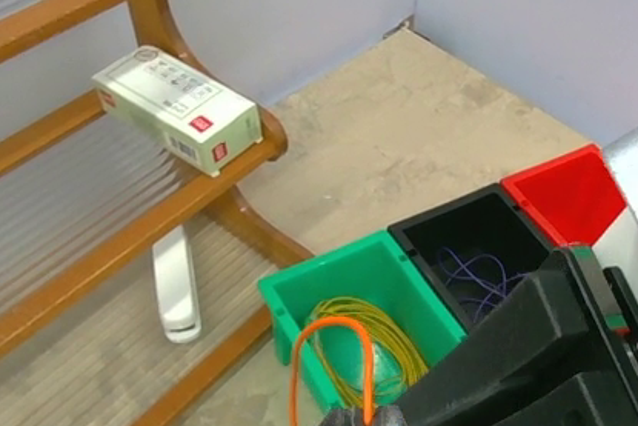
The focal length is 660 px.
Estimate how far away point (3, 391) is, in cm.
53.0
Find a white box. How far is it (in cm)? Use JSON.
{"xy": [156, 89], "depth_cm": 46.9}
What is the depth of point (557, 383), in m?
0.182
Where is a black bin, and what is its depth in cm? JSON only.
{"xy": [477, 226], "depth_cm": 61.7}
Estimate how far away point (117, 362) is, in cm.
55.5
